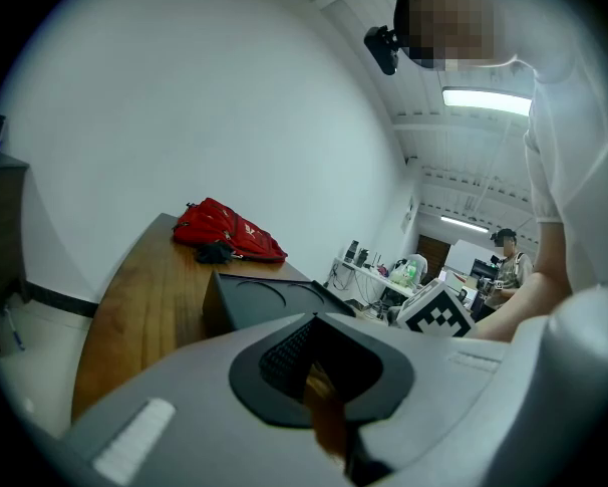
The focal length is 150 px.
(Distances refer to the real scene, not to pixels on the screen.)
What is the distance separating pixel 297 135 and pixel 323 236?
85.0 centimetres

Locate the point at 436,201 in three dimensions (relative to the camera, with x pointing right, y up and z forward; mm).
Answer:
(3346, 1072, 3000)

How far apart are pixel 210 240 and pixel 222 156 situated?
1.662ft

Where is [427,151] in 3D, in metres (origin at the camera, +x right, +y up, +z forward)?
(1.988, 1.500, 1.794)

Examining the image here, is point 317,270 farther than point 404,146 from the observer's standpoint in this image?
No

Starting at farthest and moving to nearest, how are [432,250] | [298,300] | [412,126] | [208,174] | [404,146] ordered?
[432,250]
[404,146]
[412,126]
[208,174]
[298,300]

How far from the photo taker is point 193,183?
63.4cm

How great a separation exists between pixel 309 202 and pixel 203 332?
3.524 ft

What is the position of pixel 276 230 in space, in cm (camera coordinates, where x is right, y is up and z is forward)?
(-19.2, 9.1, 104.3)

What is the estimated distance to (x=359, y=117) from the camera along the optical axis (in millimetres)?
1155

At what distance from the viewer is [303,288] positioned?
32.9 cm

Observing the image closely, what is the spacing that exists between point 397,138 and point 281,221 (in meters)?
2.206

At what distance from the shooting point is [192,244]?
1.413 feet

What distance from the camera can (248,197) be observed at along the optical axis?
842mm

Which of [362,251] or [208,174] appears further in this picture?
[362,251]

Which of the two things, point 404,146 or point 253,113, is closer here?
point 253,113

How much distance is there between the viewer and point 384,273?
1.591m

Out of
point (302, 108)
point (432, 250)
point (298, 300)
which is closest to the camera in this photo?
point (298, 300)

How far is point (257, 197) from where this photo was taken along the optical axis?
87.7 centimetres

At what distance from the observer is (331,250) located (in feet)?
4.997

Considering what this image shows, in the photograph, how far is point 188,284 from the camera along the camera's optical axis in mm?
266

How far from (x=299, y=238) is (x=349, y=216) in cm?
66.2

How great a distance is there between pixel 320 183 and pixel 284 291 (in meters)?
1.047
